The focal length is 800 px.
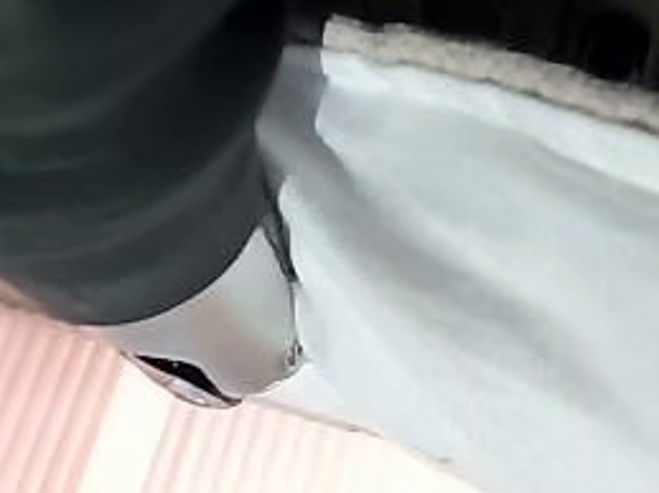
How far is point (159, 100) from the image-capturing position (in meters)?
0.082

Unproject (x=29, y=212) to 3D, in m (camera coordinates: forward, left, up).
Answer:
(0.087, 0.032, 0.004)

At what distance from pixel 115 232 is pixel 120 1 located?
28mm

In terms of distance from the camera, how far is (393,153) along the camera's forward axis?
0.087 m

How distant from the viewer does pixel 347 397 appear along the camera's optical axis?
124mm

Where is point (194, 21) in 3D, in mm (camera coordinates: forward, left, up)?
(77, 13, 21)

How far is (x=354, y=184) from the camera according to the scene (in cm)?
9.0

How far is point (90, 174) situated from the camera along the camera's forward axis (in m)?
0.085

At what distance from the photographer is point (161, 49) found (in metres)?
0.077

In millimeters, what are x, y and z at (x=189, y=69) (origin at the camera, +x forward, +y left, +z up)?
(82, 14, 17)

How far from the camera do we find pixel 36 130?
0.258ft

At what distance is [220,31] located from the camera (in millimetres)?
83

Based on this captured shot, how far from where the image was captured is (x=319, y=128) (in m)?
0.089
